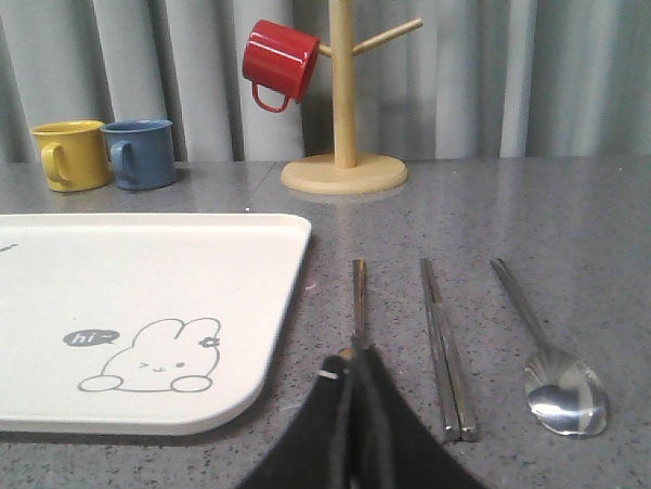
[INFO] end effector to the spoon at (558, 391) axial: 12.0 cm.
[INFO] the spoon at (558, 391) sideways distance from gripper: Right: 9.9 cm.
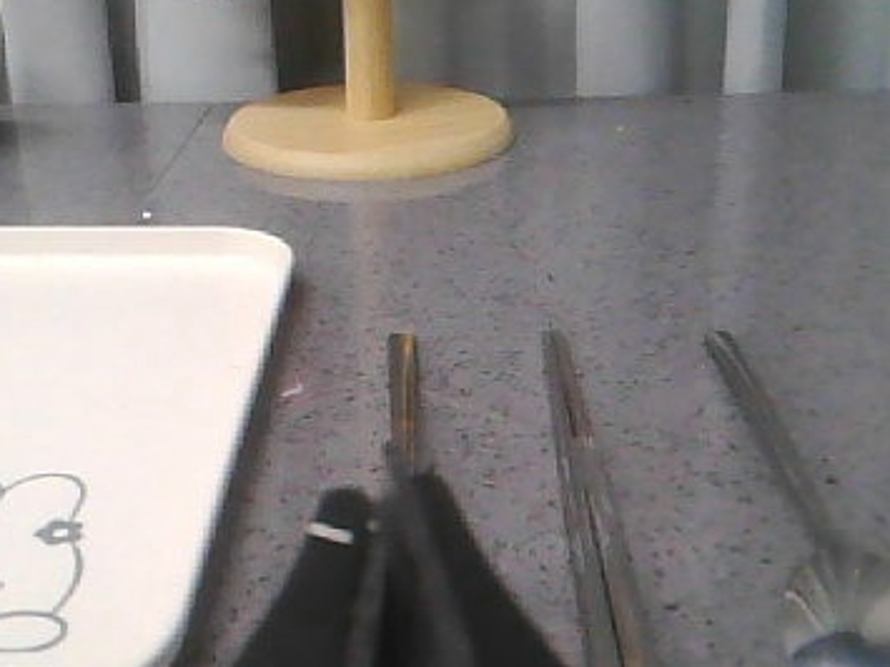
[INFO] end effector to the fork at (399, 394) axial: 23.3 cm.
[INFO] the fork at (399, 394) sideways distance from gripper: Right: 0.6 cm.
